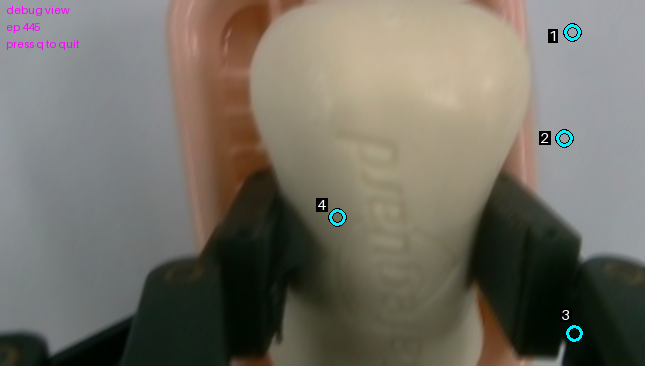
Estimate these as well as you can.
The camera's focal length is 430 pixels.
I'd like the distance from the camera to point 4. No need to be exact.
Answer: I'd say 3 inches.
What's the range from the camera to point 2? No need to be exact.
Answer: Estimated at 6 inches.
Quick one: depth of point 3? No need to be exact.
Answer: I'd estimate 3 inches.
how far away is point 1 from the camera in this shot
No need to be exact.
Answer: 5 inches or so.
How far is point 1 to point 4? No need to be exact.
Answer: Around 4 inches.
